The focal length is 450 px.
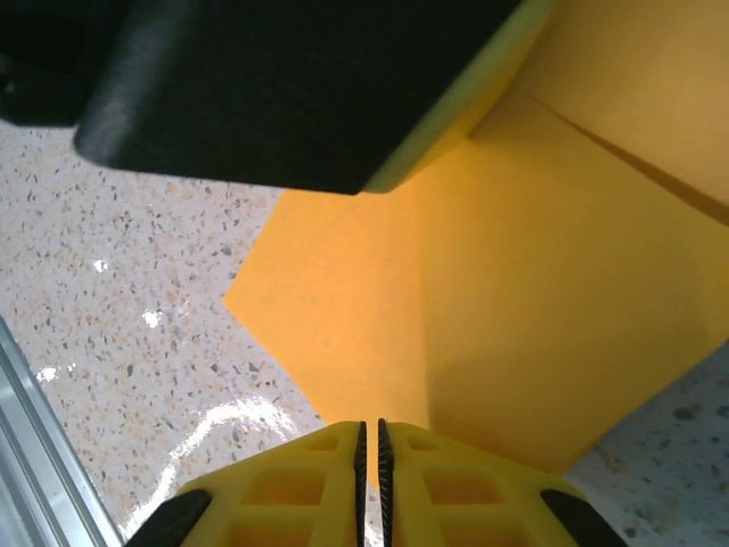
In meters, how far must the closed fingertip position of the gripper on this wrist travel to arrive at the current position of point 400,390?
0.023

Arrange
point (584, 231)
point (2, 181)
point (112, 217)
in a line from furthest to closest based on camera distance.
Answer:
point (2, 181), point (112, 217), point (584, 231)

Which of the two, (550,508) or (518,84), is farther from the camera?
(518,84)

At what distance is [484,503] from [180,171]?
63 mm

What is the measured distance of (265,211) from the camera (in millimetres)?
132

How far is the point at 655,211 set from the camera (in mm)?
83

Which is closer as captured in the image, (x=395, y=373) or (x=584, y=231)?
(x=584, y=231)

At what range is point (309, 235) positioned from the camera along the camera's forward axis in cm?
12.4

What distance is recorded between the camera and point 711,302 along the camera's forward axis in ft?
0.259

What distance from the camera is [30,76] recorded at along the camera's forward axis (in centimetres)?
4.6

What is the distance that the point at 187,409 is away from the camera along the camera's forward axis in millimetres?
157

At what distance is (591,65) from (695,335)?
0.055m

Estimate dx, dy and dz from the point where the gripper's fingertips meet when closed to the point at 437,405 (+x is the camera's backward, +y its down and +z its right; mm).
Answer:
(-15, -4, 16)

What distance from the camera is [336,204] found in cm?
11.9

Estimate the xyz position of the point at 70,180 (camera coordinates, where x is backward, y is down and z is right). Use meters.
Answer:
(-0.185, -0.041, -0.124)

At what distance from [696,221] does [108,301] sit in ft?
0.625

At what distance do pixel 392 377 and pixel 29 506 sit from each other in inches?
9.16

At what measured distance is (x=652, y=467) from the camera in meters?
0.087

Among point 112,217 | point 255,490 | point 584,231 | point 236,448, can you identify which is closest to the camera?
point 255,490

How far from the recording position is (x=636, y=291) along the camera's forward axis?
0.279 feet

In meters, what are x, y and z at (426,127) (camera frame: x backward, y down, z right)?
(-0.061, -0.021, 0.008)

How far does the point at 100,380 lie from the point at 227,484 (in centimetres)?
15.1

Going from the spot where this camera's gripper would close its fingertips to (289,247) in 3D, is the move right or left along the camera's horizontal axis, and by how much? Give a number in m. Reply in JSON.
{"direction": "left", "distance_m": 0.023}

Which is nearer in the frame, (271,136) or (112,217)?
(271,136)

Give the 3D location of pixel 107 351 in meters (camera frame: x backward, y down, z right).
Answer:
(-0.180, 0.030, -0.105)

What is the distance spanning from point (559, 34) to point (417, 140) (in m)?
0.051

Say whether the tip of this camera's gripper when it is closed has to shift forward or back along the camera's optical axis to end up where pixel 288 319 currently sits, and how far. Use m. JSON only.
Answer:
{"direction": "forward", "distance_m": 0.037}
